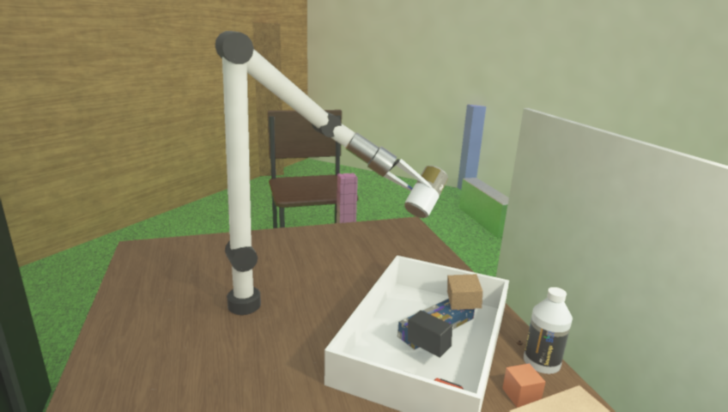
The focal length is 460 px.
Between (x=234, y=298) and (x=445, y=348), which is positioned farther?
(x=234, y=298)

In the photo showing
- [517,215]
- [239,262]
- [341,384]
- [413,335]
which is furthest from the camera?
[517,215]

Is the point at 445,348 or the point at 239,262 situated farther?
the point at 239,262

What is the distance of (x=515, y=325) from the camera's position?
0.991m

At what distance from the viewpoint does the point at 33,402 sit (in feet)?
5.140

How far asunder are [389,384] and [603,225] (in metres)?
0.797

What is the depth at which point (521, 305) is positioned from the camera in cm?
160.4

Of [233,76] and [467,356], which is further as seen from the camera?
[467,356]

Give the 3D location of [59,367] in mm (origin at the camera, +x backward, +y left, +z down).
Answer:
(-1837, 1207, 642)

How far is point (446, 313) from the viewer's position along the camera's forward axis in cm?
95.2

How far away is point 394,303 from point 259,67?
22.71 inches

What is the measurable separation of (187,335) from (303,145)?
1.848 metres

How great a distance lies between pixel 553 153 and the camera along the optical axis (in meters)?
1.394

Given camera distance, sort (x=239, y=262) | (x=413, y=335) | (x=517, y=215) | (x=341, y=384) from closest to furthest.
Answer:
(x=341, y=384), (x=413, y=335), (x=239, y=262), (x=517, y=215)

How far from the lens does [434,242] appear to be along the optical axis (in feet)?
4.455

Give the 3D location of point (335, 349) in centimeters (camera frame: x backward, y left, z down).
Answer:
(-80.6, 5.0, 25.0)

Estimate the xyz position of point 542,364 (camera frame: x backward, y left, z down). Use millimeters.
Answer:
(-852, -328, 292)

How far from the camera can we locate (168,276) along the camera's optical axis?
112.2cm

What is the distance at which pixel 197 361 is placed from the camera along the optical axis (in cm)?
85.0

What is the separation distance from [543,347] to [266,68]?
72.8 centimetres

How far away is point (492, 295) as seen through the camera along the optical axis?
1.040 meters

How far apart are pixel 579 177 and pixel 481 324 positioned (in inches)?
22.70

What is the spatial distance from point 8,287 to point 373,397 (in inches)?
51.79
